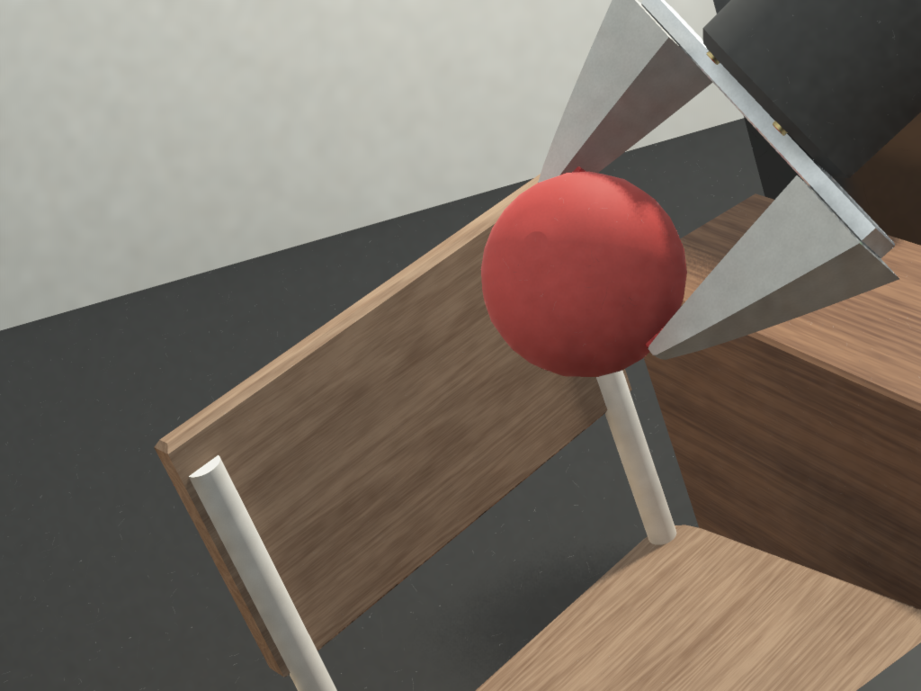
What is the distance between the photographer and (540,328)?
44.5 cm

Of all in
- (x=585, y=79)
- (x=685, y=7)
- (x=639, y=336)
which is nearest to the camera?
(x=639, y=336)

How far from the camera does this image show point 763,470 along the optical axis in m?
1.536

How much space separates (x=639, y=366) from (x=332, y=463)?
59.22 inches

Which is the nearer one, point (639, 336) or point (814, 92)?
point (814, 92)

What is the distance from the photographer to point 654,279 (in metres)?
0.442

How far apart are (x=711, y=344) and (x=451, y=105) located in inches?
119.28

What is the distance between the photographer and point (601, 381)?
1.361 metres

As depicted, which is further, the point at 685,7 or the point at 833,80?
the point at 685,7

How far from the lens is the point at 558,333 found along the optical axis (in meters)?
0.443

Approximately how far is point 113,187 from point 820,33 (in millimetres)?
3315

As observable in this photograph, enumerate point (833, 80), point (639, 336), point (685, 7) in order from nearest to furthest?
point (833, 80), point (639, 336), point (685, 7)

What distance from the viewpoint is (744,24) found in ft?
1.402

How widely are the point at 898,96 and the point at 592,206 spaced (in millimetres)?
91

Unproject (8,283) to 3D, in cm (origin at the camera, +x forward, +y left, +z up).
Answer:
(373.9, 112.2, 15.3)

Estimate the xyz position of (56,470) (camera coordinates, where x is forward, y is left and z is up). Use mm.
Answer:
(3048, 818, -252)

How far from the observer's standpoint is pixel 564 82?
3380mm

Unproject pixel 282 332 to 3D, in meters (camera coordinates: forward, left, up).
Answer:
(3.244, 0.382, 0.028)

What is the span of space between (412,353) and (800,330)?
387 millimetres

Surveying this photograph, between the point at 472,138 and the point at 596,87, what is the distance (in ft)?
9.889

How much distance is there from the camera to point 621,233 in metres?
0.439

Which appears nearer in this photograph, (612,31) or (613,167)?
(612,31)

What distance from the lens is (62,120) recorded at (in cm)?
350.6
